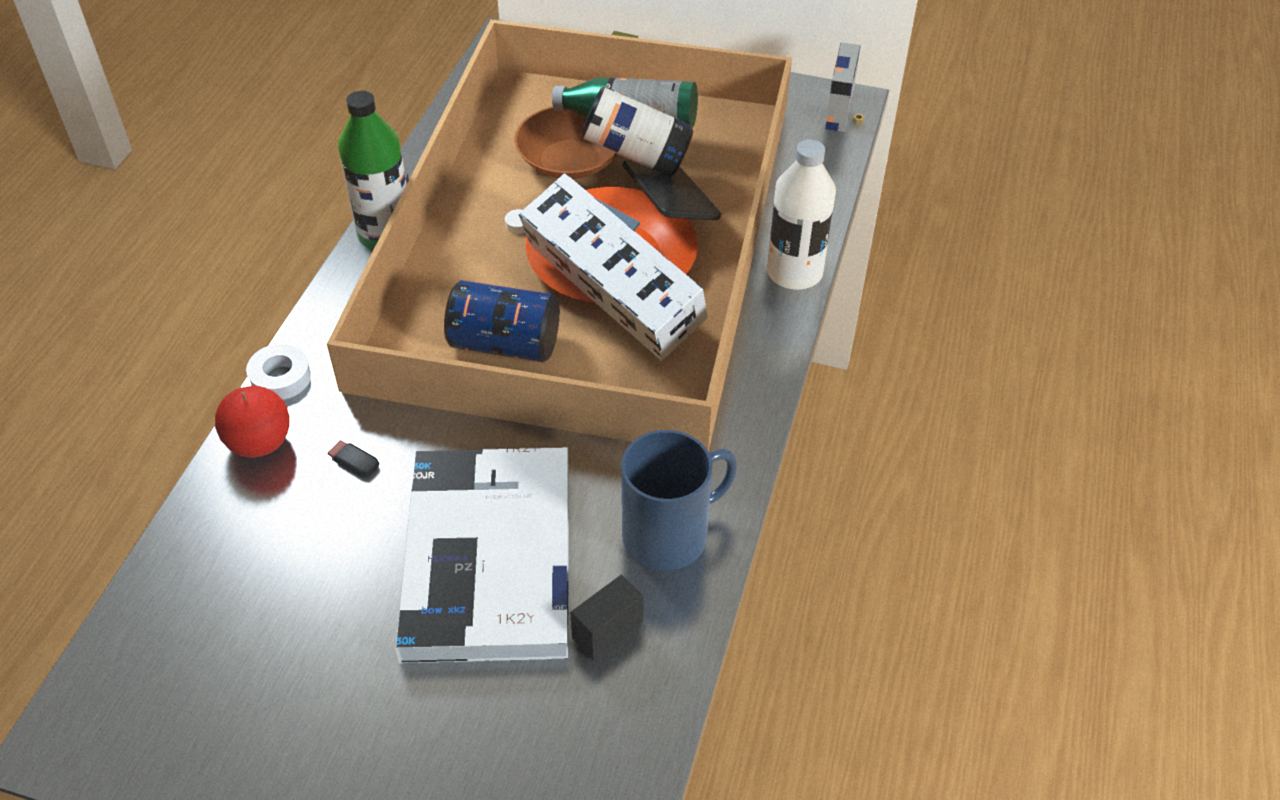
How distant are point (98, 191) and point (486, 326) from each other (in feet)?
5.01

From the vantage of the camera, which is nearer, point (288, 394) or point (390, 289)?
point (288, 394)

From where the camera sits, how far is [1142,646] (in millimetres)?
1899

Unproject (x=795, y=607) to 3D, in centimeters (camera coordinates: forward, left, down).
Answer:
(193.9, -23.2, 31.0)

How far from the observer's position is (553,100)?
161.2 centimetres

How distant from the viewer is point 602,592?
3.830 feet

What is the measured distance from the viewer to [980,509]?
6.755 ft

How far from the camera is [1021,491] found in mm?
2083

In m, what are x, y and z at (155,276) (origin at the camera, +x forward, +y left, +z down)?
(2.395, 0.894, -0.228)

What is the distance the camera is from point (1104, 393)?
87.41 inches

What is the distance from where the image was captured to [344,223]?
249.3cm

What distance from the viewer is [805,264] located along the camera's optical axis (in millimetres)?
1460

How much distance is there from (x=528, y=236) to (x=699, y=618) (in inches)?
19.45

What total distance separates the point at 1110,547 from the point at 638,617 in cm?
110.3

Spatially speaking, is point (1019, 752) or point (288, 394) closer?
point (288, 394)

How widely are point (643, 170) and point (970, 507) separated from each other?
843 mm

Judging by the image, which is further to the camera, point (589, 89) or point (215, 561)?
point (589, 89)
